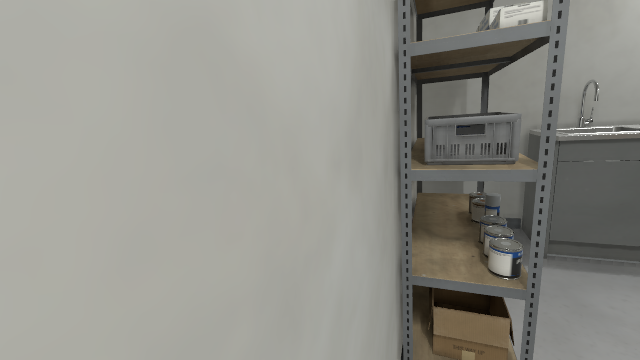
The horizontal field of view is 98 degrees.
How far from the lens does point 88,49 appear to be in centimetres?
10.6

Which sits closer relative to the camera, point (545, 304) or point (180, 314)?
point (180, 314)

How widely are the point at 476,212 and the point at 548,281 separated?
2.820 ft

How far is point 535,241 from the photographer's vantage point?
921 mm

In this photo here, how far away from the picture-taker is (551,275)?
1.889 m

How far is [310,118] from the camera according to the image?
0.300 metres

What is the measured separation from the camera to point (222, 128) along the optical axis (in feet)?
0.572

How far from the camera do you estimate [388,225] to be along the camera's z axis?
850 millimetres

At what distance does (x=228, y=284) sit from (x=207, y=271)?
0.023m

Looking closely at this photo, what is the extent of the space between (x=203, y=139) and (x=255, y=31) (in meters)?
0.099

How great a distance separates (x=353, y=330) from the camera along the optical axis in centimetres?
47.4

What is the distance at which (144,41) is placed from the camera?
12.7 centimetres

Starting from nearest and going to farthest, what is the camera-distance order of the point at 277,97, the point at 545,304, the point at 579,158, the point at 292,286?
the point at 277,97 < the point at 292,286 < the point at 545,304 < the point at 579,158

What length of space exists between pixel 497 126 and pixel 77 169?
3.633ft

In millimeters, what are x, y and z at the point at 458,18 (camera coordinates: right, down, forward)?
(1194, -1392, 2422)

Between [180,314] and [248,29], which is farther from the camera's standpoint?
[248,29]

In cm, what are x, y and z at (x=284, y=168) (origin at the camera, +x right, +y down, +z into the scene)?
(-3.1, -1.0, 24.8)

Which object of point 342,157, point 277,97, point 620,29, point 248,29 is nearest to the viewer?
point 248,29

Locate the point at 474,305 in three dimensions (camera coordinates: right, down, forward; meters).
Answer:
(0.819, 0.665, 1.489)

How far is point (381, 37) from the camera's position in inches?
27.90

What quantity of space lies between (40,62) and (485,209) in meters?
1.606

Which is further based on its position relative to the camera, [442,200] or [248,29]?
[442,200]

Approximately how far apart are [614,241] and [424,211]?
4.494ft
